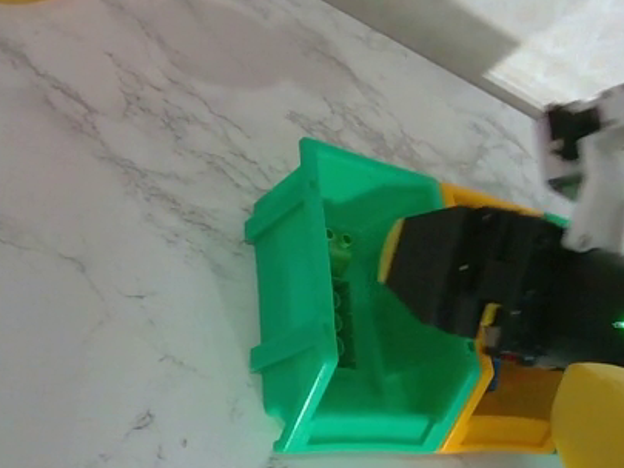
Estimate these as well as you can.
Depth to point (447,217), please. (Unit: cm) -> 29.7
how far away is point (40,116) from the camera in this shot
(Unit: cm) -> 35.9
What's the range from the camera to point (275,317), in cm? -> 37.7
